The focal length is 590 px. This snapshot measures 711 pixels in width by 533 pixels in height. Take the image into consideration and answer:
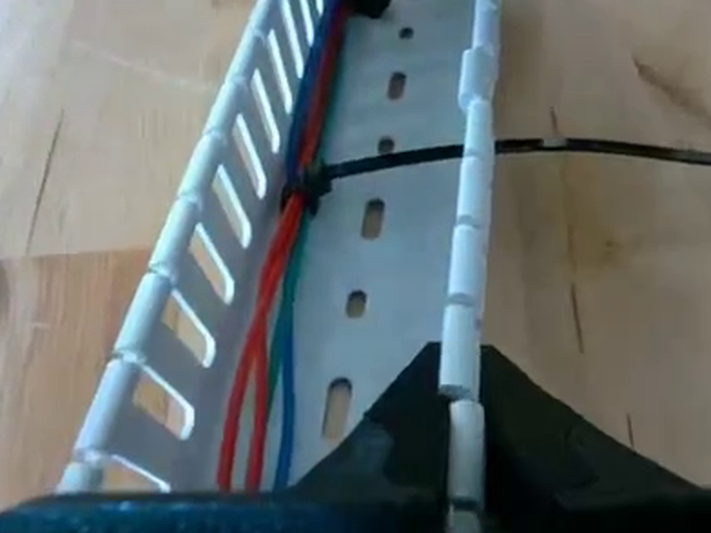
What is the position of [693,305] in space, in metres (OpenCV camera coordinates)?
(0.082, 0.010, 0.136)

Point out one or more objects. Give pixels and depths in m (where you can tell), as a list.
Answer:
- slotted white duct (360, 223): 0.151 m
- zip tie (688, 160)
- wires (285, 280)

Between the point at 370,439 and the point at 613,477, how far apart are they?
0.027 meters

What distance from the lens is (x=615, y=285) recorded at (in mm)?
140

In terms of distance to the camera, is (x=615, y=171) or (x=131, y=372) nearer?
(x=131, y=372)

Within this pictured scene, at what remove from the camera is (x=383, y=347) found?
13.2cm

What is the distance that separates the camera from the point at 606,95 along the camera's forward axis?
17.5cm

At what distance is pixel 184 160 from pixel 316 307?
6.1cm

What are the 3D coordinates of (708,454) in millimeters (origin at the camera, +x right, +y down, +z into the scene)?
(75, 40, 118)

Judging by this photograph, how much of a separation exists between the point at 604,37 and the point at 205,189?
144 mm

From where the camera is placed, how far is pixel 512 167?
0.161 metres

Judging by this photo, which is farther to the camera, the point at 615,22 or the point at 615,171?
the point at 615,22

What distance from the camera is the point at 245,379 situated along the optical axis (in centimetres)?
13.0

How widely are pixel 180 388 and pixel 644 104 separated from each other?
153 millimetres

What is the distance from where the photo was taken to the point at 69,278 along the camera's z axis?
14.8 centimetres

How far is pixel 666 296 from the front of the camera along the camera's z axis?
0.452 ft

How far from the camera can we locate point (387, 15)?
0.633 ft
